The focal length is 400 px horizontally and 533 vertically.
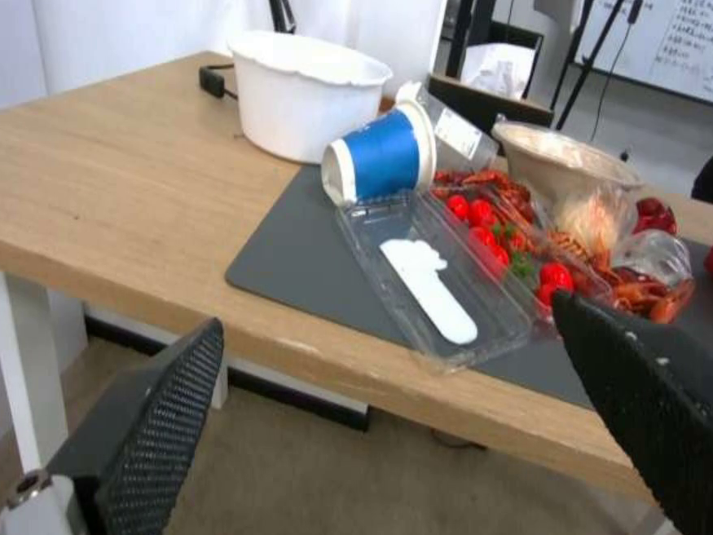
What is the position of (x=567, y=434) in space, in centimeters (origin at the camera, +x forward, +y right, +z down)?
(25.7, 13.9, 8.2)

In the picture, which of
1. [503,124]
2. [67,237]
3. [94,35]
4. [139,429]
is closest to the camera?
[139,429]

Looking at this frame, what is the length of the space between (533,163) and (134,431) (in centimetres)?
52.1

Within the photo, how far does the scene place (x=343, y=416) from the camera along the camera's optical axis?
115.4cm

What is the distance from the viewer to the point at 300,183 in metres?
0.456

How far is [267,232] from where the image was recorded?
0.366 meters

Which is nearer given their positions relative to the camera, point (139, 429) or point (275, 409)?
point (139, 429)

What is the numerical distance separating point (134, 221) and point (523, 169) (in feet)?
1.489

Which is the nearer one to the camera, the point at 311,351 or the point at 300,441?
the point at 311,351

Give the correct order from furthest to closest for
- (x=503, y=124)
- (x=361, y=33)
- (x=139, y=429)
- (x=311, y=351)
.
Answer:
(x=361, y=33) > (x=503, y=124) > (x=311, y=351) > (x=139, y=429)

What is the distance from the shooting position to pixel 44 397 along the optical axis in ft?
1.642

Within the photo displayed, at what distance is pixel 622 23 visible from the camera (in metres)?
2.223

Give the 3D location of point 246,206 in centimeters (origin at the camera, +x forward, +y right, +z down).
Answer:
(39.5, -10.9, -4.5)

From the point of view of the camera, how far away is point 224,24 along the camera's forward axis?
826 millimetres

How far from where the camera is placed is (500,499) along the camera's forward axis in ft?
3.596

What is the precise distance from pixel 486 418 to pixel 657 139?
3109 mm

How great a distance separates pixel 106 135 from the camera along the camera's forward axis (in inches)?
17.66

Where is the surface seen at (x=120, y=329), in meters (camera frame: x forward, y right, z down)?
(1.184, -0.718, 0.142)

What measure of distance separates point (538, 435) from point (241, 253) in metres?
0.243

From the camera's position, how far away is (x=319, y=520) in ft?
3.102

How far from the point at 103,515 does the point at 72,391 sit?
4.092 feet

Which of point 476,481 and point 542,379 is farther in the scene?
point 476,481

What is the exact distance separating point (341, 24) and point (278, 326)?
638 mm
